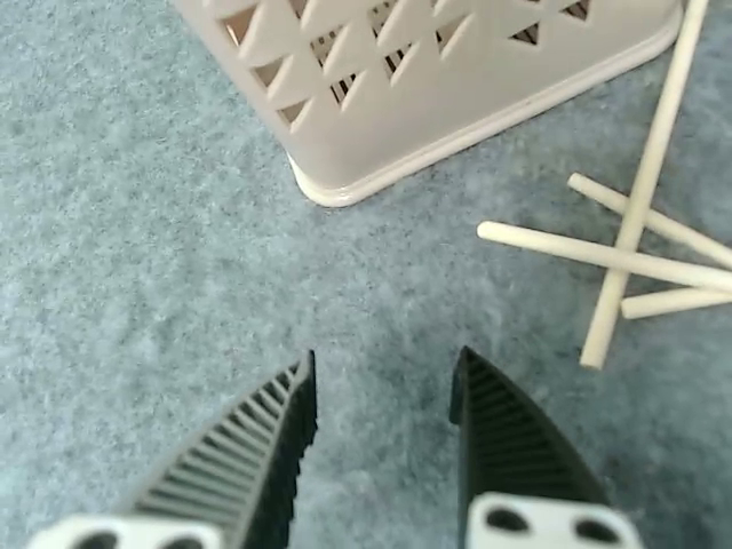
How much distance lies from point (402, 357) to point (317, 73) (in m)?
0.083

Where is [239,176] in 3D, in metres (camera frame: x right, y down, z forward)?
(-0.048, -0.038, 0.196)

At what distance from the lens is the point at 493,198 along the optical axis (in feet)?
0.540

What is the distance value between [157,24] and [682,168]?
224 millimetres

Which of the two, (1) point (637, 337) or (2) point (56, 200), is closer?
(1) point (637, 337)

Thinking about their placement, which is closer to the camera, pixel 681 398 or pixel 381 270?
pixel 681 398

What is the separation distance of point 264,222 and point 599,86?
0.121m

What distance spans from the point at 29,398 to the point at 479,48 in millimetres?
193

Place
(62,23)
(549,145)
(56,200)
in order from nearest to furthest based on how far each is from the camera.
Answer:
1. (549,145)
2. (56,200)
3. (62,23)

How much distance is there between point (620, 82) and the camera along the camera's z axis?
0.166 meters

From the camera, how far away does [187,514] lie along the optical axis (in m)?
0.078

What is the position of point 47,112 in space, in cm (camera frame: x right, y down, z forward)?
(-14.7, -7.6, 23.9)

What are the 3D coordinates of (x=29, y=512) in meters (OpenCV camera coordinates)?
(-0.114, 0.080, 0.174)

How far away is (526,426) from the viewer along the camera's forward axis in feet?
0.317

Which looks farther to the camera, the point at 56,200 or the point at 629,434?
the point at 56,200

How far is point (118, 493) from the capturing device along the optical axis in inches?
6.60

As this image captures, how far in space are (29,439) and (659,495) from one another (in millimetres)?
200

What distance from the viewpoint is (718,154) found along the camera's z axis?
15.0 centimetres

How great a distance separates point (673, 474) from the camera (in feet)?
0.420

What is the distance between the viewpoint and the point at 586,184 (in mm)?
156

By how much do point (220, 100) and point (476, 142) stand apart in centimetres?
10.8

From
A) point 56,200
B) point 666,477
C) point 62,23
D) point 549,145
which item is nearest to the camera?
point 666,477

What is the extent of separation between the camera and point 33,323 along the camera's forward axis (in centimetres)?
20.0
